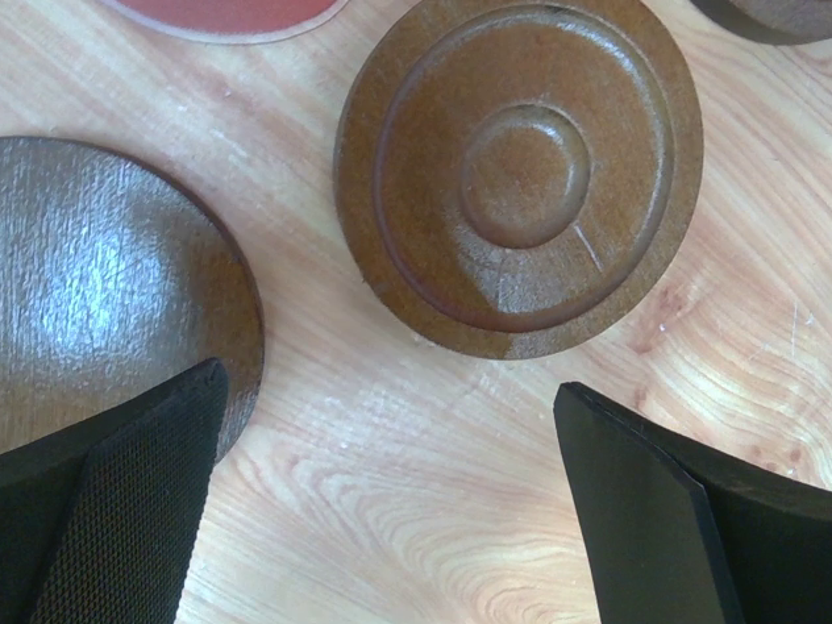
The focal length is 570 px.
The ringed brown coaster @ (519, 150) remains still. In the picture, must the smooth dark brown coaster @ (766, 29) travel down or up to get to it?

down

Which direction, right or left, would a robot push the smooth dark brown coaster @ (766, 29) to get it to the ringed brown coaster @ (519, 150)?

left

